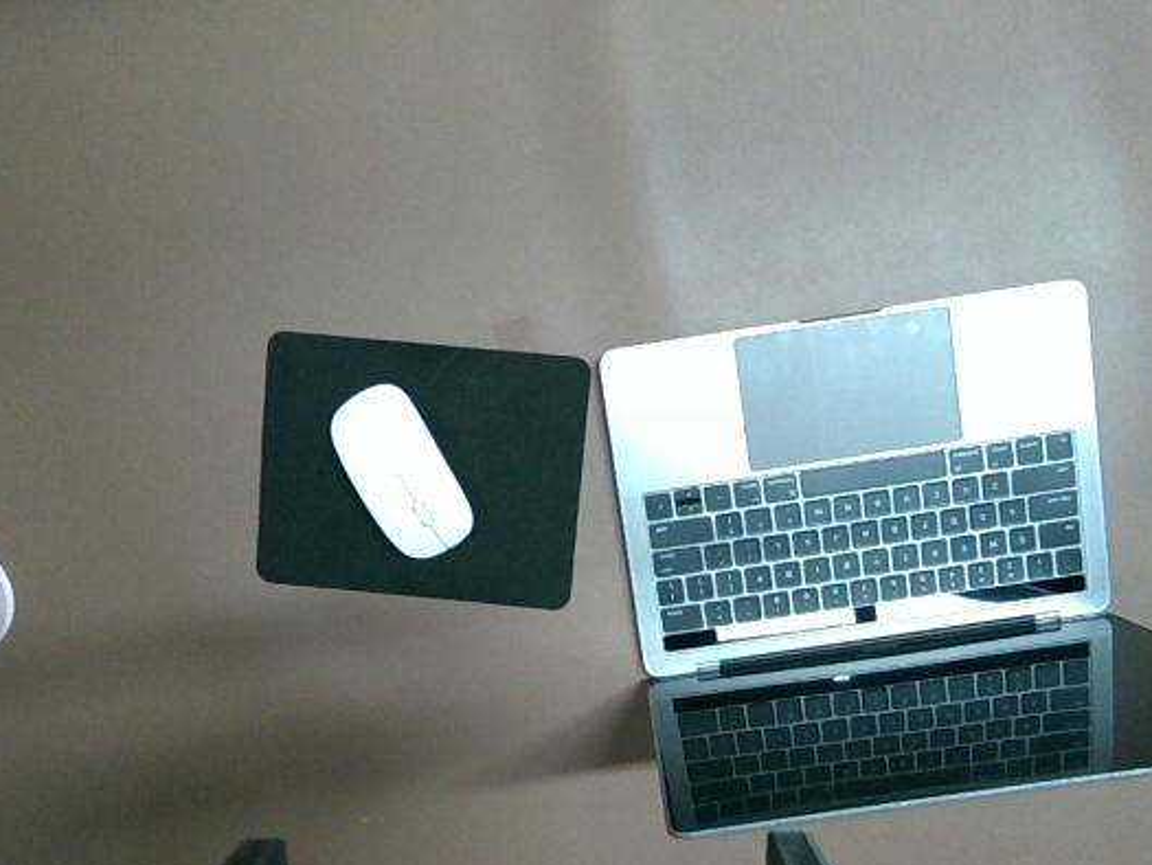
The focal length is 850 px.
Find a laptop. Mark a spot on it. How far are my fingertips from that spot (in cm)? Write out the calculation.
Where the fingertips would meet: pixel (530, 858), depth ≈ 16.4 cm
Laptop: pixel (867, 484), depth ≈ 53.6 cm
Ahead = object depth - fingertip depth = 53.6 - 16.4 = 37.2 cm
Right of the fingertips ≈ 18.9 cm
Down from the fingertips ≈ -9.5 cm
Straight-line distance = sqrt(ahead^2 + right^2 + down^2) = sqrt(37.2^2 + 18.9^2 + (-9.5)^2) = 42.8 cm
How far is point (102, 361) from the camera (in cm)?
54.3
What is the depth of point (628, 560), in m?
0.55
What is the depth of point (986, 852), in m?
0.57
